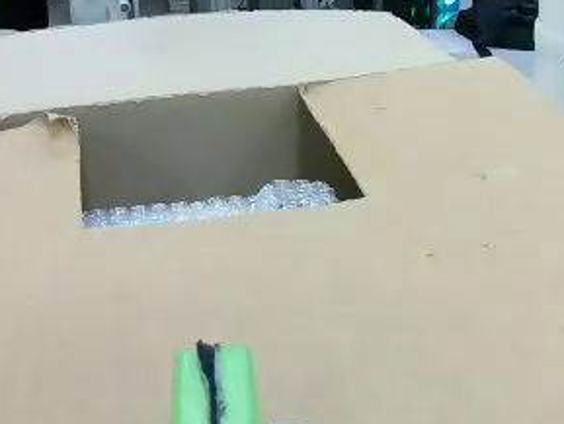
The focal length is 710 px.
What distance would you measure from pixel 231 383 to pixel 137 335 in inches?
2.52

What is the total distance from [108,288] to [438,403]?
101 mm

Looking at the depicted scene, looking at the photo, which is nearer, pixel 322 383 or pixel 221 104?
pixel 322 383

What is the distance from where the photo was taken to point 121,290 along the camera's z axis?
207mm

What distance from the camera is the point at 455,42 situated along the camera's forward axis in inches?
83.83

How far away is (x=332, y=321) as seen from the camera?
0.197 metres

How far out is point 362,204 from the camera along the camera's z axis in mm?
251

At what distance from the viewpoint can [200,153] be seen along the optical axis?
0.372 meters

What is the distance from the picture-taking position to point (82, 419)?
0.505ft

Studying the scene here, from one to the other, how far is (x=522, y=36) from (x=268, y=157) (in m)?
2.138

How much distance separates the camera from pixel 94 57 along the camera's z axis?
0.399 meters

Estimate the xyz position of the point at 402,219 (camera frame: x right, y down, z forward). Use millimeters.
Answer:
(42, 3, 244)

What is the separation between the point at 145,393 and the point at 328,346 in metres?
0.051

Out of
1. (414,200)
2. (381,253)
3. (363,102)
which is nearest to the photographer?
(381,253)

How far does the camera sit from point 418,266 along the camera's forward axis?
220 mm

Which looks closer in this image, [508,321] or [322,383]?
[322,383]

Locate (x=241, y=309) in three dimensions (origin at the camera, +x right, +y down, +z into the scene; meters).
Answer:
(-0.011, 0.028, 0.200)

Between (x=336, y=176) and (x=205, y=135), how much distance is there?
88mm

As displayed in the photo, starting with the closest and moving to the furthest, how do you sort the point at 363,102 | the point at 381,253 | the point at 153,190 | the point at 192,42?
1. the point at 381,253
2. the point at 363,102
3. the point at 153,190
4. the point at 192,42

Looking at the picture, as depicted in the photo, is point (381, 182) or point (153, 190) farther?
point (153, 190)

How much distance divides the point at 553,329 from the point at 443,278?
0.038 meters

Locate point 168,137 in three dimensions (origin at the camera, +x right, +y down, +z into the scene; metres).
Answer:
(-0.058, -0.039, 0.363)

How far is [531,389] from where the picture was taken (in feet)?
0.571
